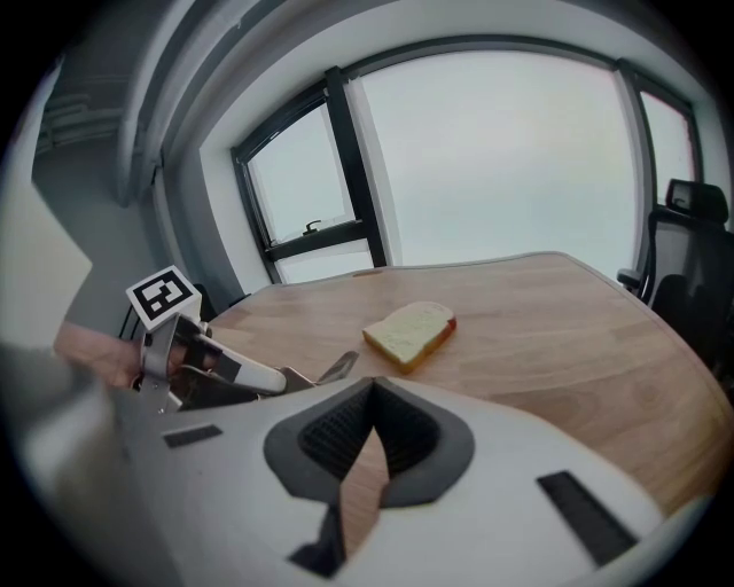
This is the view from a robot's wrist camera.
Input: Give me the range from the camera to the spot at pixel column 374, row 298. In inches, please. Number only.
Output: 17.3
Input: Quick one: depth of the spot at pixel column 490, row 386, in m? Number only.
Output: 0.156
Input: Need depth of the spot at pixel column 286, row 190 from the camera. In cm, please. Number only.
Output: 100.1
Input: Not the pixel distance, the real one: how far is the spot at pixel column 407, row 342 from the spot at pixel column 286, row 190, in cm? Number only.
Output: 123.2
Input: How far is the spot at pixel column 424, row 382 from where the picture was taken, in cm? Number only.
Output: 19.1
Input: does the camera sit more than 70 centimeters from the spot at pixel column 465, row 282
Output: No
